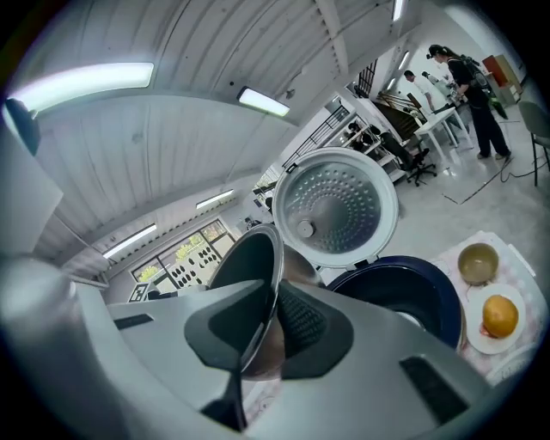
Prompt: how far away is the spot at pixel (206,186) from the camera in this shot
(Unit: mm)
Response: It's about 2907 mm away.

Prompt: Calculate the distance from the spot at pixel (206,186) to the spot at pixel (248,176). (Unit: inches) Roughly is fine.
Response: Best guess: 58 in.

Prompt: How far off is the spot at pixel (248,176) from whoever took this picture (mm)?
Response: I'd say 4000 mm.

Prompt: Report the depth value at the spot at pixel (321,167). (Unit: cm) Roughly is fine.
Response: Maybe 25 cm.

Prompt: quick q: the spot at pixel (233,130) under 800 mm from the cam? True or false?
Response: False

